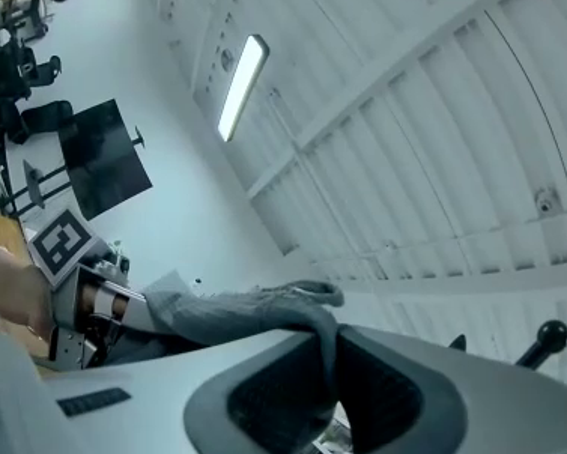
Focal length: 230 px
How far back from the lens is point (412, 202) in feet?
4.5 feet
Depth-wise, how much farther is point (244, 175) than point (363, 81) in feet?
6.4 feet
Can you tell how far point (447, 178) is from the camera in feet?
3.6 feet
How far is point (163, 44) away from point (412, 202) in feet?
12.9 feet
How far away from the viewer does point (163, 44) sit in feet?
8.7 feet
Please tell me the depth of point (339, 102) as seen from the camera. [feet]
4.2 feet
